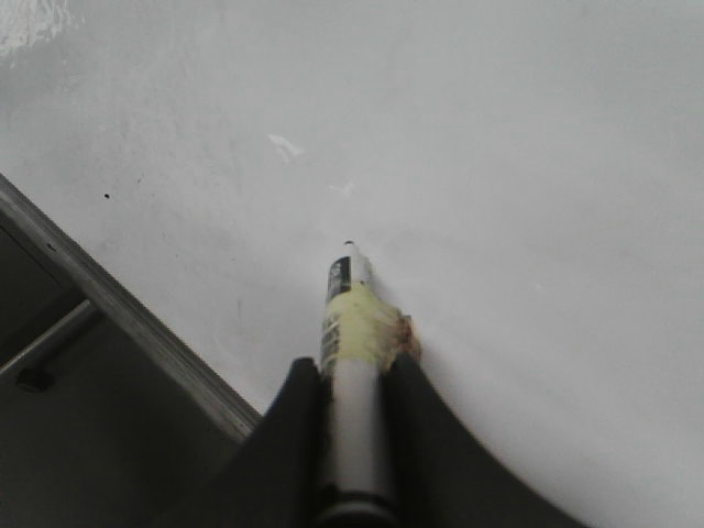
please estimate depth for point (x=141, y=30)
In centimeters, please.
30

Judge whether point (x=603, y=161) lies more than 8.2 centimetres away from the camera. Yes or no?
Yes.

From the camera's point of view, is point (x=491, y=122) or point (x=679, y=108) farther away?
point (x=491, y=122)

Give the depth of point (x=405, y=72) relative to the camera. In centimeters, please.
22

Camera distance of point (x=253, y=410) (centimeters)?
26

